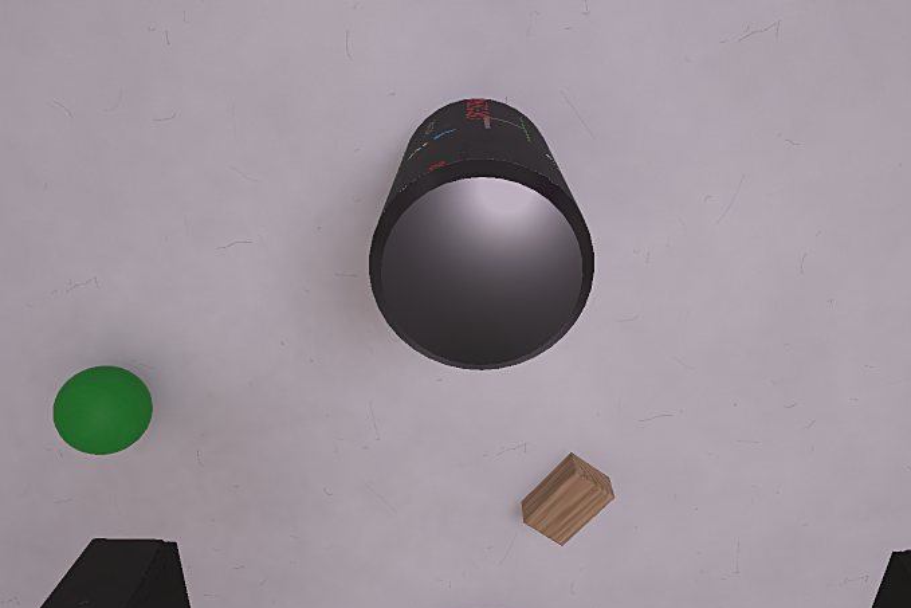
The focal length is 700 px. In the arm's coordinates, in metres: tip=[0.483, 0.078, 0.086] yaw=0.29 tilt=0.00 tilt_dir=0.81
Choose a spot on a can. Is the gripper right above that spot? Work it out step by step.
Can: at (480, 240)
Where the gripper would land: (498, 274)
Offset right in the image: about -0.005 m
Offset up in the image: about 0.010 m
Image right, in the arm's axes = (cos(yaw), sin(yaw)) = (cos(0.29), sin(0.29)) = (0.958, 0.286)
Image up, in the arm's axes = (-sin(yaw), cos(yaw)) = (-0.286, 0.958)
Move = offset right * image right + offset up * image up = -0.005 * (0.958, 0.286) + 0.010 * (-0.286, 0.958) = (-0.008, 0.008) m
Target = tip + move = (0.483, 0.078) + (-0.008, 0.008) = (0.475, 0.086) m
Length of the move = sqrt((-0.008)^2 + 0.008^2) = 0.011 m
Lined up (within 0.02 m)? 0.011 < 0.02, so yes
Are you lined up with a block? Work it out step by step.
Block: at (566, 499)
Where the gripper would land: (498, 274)
Offset right in the image: about 0.045 m
Offset up in the image: about -0.167 m
Image right, in the arm's axes = (cos(yaw), sin(yaw)) = (cos(0.29), sin(0.29)) = (0.958, 0.286)
Image up, in the arm's axes = (-sin(yaw), cos(yaw)) = (-0.286, 0.958)
Move = offset right * image right + offset up * image up = 0.045 * (0.958, 0.286) + (-0.167) * (-0.286, 0.958) = (0.091, -0.147) m
Target = tip + move = (0.483, 0.078) + (0.091, -0.147) = (0.574, -0.069) m
Length of the move = sqrt(0.091^2 + (-0.147)^2) = 0.173 m
Lined up (within 0.02 m)? 0.173 >= 0.02, so no
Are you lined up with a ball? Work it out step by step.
Ball: at (102, 410)
Where the gripper would land: (498, 274)
Offset right in the image: about -0.174 m
Offset up in the image: about -0.104 m
Image right, in the arm's axes = (cos(yaw), sin(yaw)) = (cos(0.29), sin(0.29)) = (0.958, 0.286)
Image up, in the arm's axes = (-sin(yaw), cos(yaw)) = (-0.286, 0.958)
Move = offset right * image right + offset up * image up = -0.174 * (0.958, 0.286) + (-0.104) * (-0.286, 0.958) = (-0.137, -0.149) m
Target = tip + move = (0.483, 0.078) + (-0.137, -0.149) = (0.346, -0.071) m
Length of the move = sqrt((-0.137)^2 + (-0.149)^2) = 0.202 m
Lined up (within 0.02 m)? 0.202 >= 0.02, so no
